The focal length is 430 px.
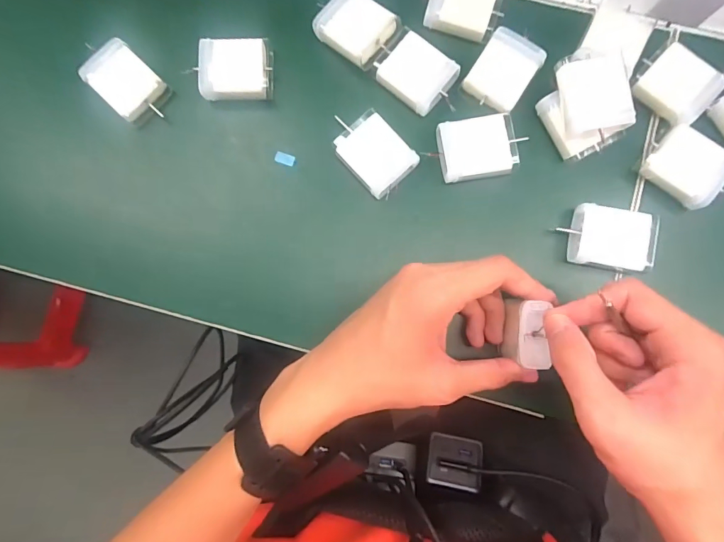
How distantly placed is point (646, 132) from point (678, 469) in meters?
0.23

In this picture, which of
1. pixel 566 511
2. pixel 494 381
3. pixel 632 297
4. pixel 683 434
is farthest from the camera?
pixel 566 511

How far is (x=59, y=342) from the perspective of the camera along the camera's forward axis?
3.109ft

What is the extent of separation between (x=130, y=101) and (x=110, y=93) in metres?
0.01

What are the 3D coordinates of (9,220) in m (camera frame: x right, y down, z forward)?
(-0.441, -0.063, 0.533)

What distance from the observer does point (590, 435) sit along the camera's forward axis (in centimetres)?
21.3

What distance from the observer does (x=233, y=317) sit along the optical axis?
31.7 centimetres

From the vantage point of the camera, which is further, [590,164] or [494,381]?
[590,164]

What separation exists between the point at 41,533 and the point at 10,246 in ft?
3.51

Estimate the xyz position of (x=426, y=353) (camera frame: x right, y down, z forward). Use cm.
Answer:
(3.8, 4.8, 24.7)

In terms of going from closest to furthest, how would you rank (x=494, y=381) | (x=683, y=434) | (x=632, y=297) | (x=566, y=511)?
(x=683, y=434) → (x=632, y=297) → (x=494, y=381) → (x=566, y=511)

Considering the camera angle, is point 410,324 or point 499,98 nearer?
point 410,324

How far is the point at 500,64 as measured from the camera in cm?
30.4

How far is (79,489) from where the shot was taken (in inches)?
49.38

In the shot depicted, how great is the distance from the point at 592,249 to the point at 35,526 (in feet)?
5.04

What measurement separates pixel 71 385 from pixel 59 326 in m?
0.40

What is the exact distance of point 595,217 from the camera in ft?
0.95

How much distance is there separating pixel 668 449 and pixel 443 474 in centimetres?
21.8

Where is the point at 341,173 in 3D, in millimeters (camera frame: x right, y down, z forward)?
(-15, -72, 314)

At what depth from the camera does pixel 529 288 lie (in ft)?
0.82

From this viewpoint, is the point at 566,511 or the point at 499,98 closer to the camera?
the point at 499,98

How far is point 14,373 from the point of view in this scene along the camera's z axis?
3.772 feet

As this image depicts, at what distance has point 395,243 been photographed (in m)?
0.32
